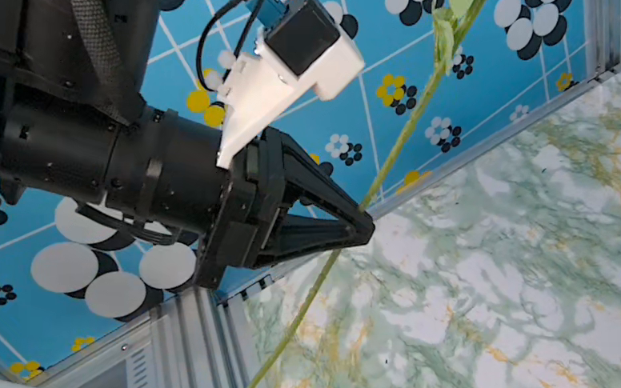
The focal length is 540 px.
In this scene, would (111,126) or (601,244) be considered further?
(601,244)

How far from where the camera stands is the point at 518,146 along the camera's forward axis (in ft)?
2.524

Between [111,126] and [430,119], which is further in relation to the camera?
[430,119]

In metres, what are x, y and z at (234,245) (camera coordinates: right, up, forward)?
(-0.040, -0.025, 0.298)

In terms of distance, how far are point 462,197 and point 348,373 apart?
28.1cm

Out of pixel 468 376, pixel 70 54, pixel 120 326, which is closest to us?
pixel 70 54

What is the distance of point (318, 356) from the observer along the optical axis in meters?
0.647

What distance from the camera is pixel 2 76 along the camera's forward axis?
26.3 centimetres

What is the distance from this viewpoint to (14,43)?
0.244m

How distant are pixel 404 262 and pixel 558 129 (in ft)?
1.004

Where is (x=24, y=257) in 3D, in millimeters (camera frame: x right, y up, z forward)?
(-359, -73, 708)

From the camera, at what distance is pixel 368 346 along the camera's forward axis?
63.1cm

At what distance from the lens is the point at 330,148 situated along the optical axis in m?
0.774

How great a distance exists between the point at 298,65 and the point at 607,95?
2.255 feet

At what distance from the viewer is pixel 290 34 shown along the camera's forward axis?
0.867ft

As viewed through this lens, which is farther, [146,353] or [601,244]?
[146,353]

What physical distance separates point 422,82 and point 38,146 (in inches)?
23.17

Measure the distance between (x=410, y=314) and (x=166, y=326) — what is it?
0.355 meters

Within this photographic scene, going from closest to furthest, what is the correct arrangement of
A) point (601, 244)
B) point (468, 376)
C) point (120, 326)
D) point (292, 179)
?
point (292, 179), point (468, 376), point (601, 244), point (120, 326)

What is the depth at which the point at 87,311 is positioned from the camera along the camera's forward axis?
0.784 metres

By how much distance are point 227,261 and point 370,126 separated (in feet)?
1.658

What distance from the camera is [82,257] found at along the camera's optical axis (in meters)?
0.734

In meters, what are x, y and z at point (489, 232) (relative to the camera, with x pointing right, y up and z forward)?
(0.235, -0.045, 0.684)
